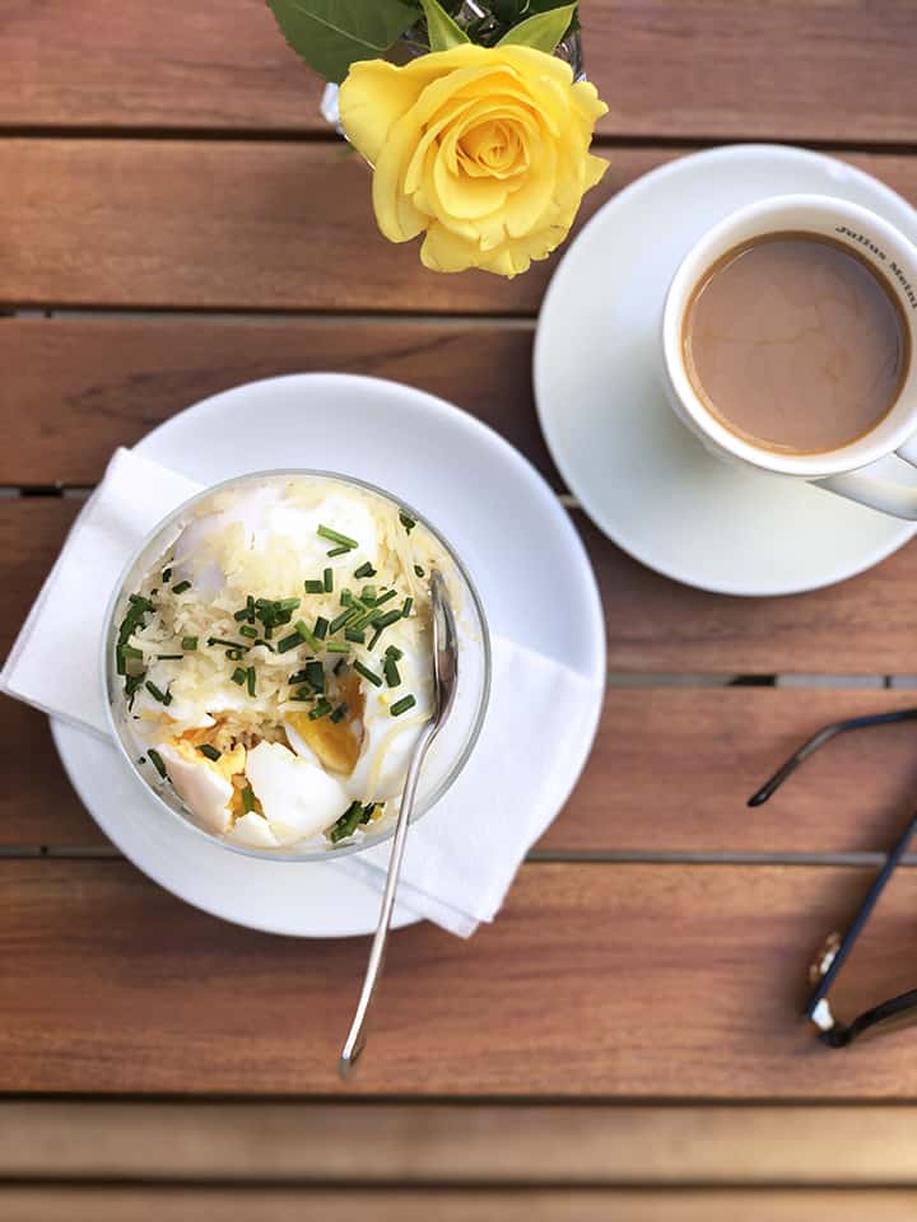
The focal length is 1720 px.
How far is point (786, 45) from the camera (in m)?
0.555
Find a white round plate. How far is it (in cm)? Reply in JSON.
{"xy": [454, 504], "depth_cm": 52.8}
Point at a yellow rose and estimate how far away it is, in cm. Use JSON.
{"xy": [474, 153], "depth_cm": 43.6}
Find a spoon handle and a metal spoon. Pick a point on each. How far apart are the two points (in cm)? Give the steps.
Spoon handle: at (386, 910), depth ≈ 48.6 cm
Metal spoon: at (408, 806), depth ≈ 47.0 cm
Gap in the image plane ≈ 3.2 cm
Depth gap = 48.6 - 47.0 = 1.6 cm
Total distance = √(gap in the image plane² + depth gap²) = √(3.2² + 1.6²) = 3.6 cm
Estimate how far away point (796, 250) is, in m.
0.508
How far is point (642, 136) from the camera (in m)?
0.556
